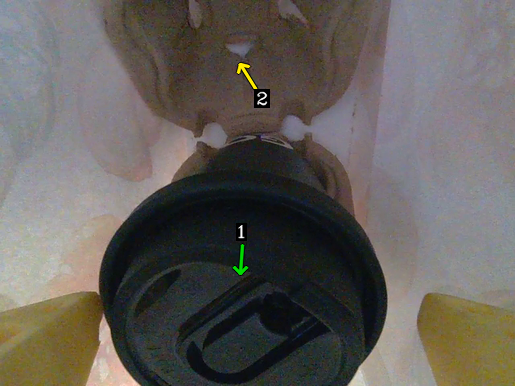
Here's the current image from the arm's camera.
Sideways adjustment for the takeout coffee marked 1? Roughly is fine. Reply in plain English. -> For the takeout coffee marked 1: 5 millimetres left.
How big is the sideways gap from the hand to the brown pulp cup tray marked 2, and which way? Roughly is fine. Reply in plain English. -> Around 9 millimetres left.
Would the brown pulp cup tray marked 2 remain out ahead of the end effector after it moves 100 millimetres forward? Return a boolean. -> False
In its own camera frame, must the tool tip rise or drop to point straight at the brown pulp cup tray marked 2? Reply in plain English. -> Up, in its own frame.
